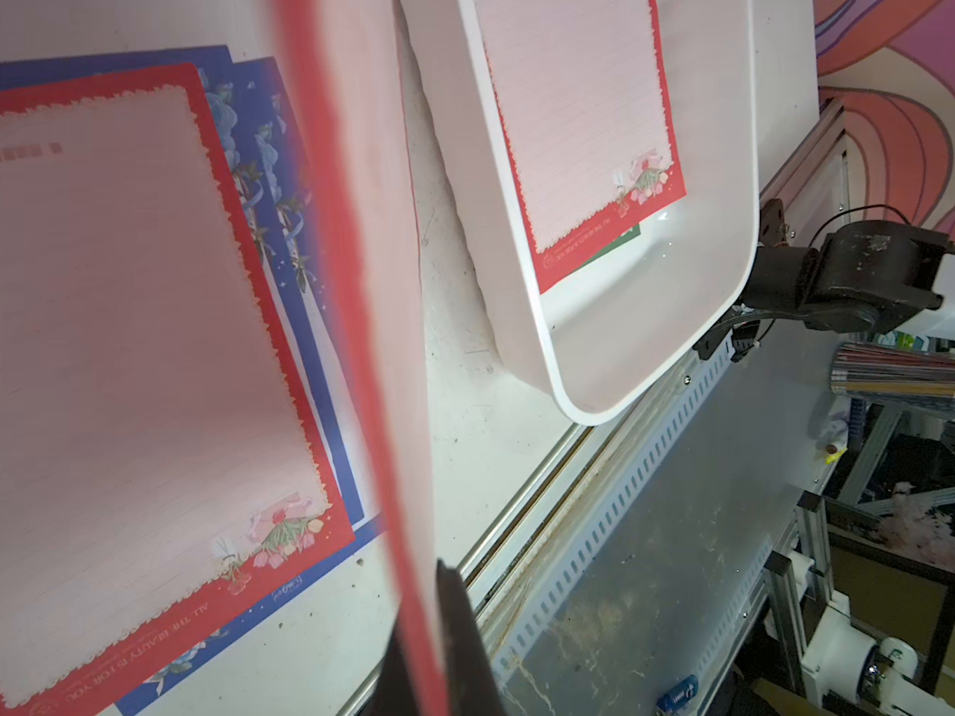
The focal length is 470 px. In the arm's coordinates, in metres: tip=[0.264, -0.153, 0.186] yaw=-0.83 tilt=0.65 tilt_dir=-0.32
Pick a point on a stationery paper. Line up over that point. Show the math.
Stationery paper: pixel (33, 406)
Going straight down, the gripper lands at: (241, 388)
Gap right in the image ~ -0.081 m
Gap up in the image ~ 0.005 m (as if seen from straight overhead; perspective puts the point's pixel below the landing spot)
Image right, in the arm's axes = (cos(yaw), sin(yaw)) = (cos(-0.83), sin(-0.83)) = (0.675, -0.738)
Image up, in the arm's axes = (-sin(yaw), cos(yaw)) = (0.738, 0.675)
Move = gap right * image right + gap up * image up = -0.081 * (0.675, -0.738) + 0.005 * (0.738, 0.675) = (-0.051, 0.063) m
Target = tip + move = (0.264, -0.153) + (-0.051, 0.063) = (0.213, -0.090) m
Distance to move = sqrt((-0.051)**2 + 0.063**2) = 0.081 m
Lined up to begin with (within 0.02 m)? 0.081 >= 0.02, so no
